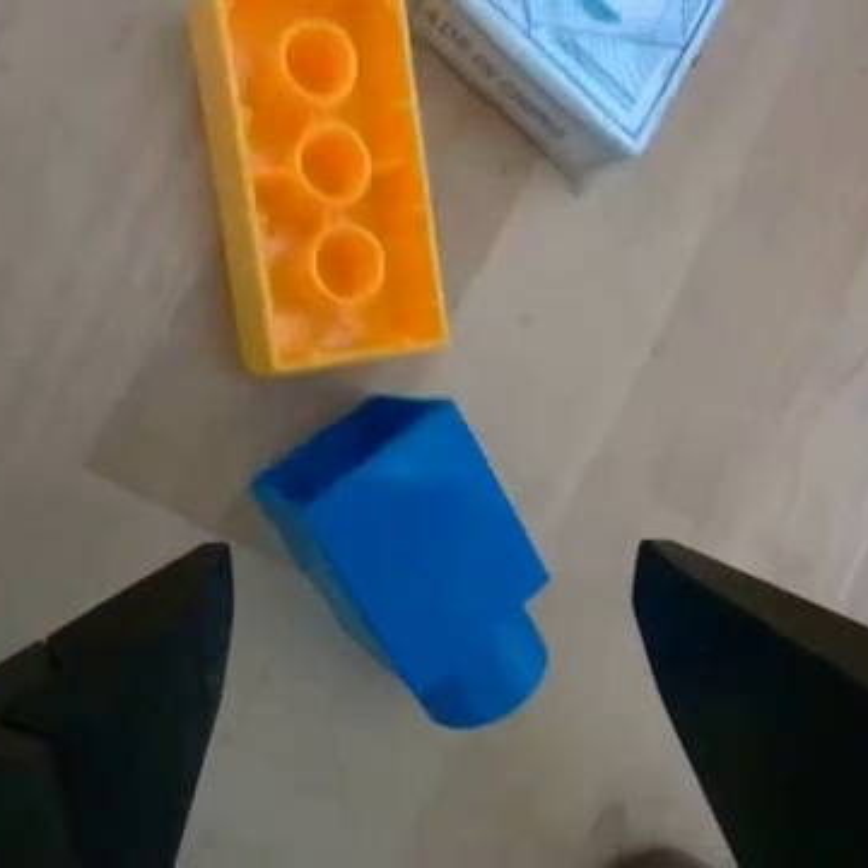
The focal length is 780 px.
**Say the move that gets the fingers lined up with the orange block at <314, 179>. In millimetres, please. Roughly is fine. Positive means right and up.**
(-17, 51)

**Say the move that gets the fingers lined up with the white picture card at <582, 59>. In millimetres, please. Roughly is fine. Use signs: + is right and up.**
(32, 72)

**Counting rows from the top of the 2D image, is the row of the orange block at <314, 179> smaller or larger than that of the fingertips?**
smaller

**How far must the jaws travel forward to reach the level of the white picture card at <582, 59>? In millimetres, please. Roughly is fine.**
68

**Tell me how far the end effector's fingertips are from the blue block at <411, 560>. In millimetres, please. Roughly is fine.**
16

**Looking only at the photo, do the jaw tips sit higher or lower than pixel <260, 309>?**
lower

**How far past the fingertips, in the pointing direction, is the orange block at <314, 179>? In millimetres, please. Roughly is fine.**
38

